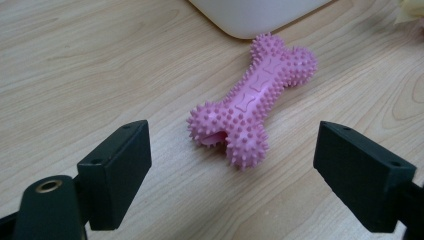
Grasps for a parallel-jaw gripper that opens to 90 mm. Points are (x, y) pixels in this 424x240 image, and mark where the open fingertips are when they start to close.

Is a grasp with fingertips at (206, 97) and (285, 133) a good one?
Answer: Yes

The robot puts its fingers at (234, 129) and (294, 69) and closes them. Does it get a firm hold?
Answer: No

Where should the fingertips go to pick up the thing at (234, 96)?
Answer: [[225, 86], [283, 118]]

